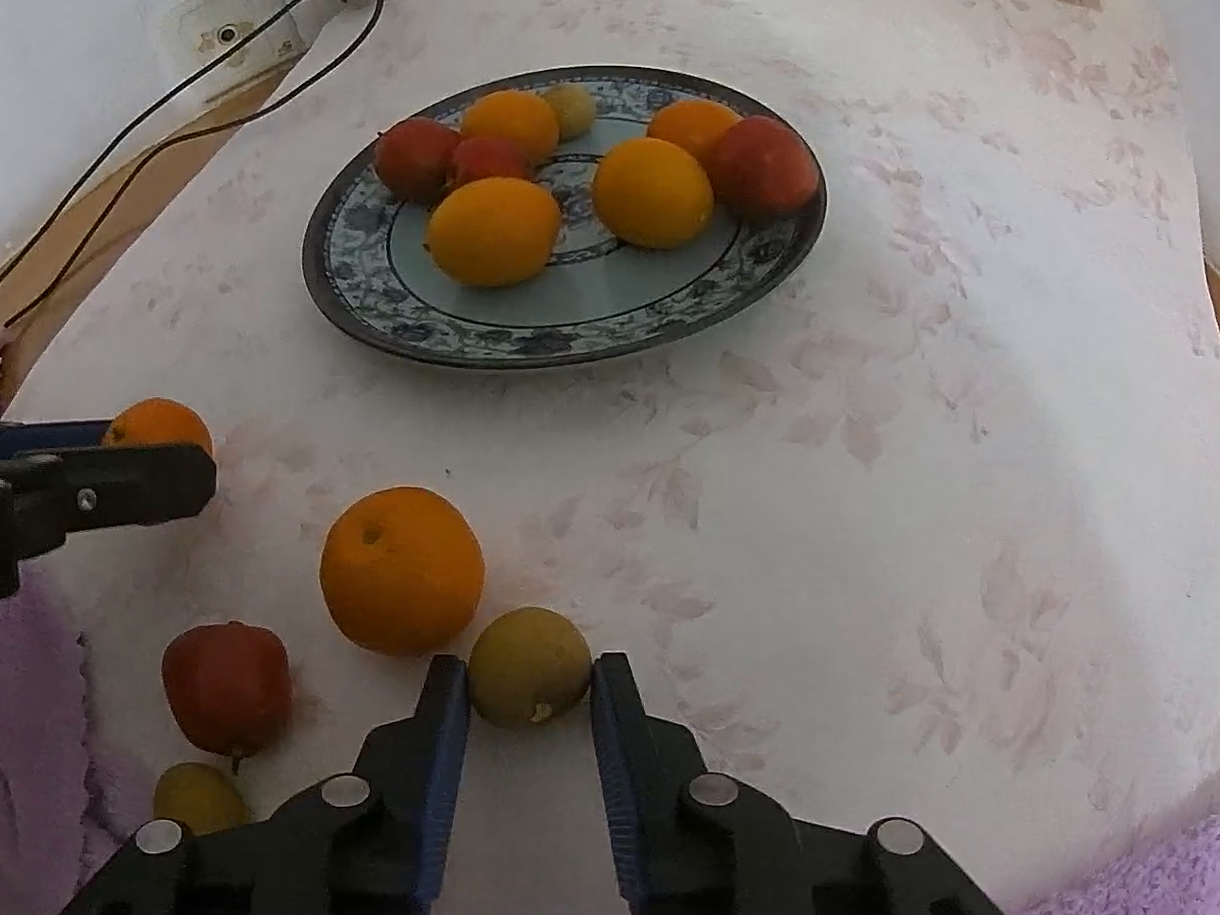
Which is the narrower of the two in the real world, the yellowish fruit seen at (529, 657) or the orange fruit seen at (399, 566)?
the yellowish fruit

To reach the yellowish fruit seen at (529, 657), which is stationary, would the blue-patterned plate seen at (607, 297) move closer to the camera or farther from the camera?
closer

would the blue-patterned plate seen at (607, 297) travel farther from the camera or closer to it on its way to the small yellow fruit seen at (197, 795)?
closer

